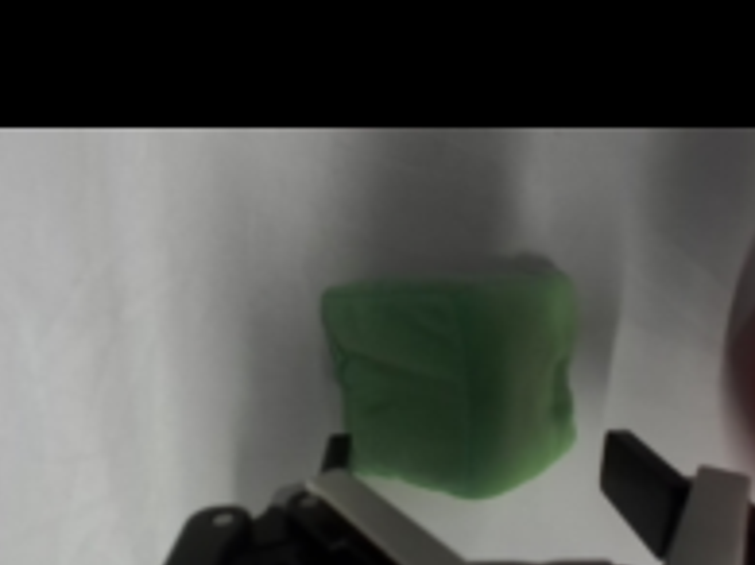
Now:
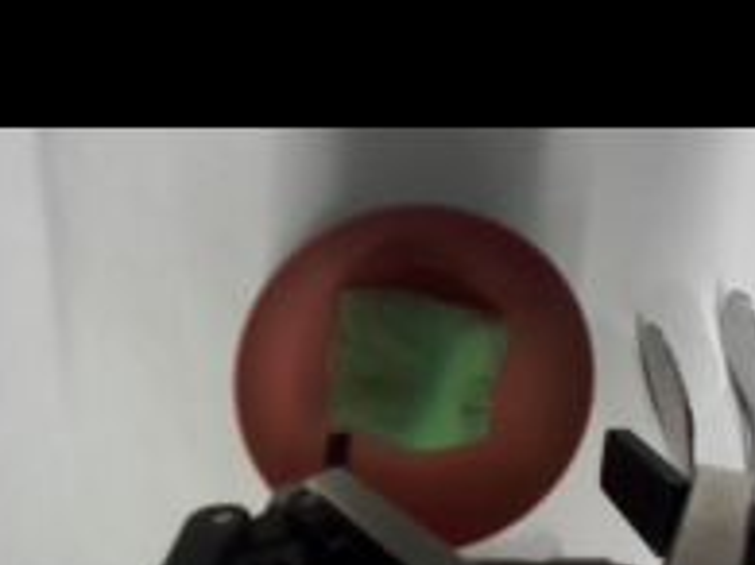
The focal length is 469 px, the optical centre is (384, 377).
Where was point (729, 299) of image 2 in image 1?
out of view
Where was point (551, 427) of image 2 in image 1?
out of view
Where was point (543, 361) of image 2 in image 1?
out of view
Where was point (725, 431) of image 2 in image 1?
out of view
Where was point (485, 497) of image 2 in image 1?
out of view
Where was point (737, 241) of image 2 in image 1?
out of view
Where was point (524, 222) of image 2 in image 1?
out of view
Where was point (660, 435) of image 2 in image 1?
out of view
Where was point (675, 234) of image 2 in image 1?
out of view
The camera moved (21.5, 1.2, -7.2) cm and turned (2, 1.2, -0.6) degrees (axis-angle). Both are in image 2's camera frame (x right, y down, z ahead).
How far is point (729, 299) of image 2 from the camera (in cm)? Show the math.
Same point in image 1: out of view, so can't triangulate
Depth ≈ 28.5 cm
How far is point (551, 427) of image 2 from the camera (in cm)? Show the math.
Same point in image 1: out of view, so can't triangulate
Depth ≈ 24.7 cm
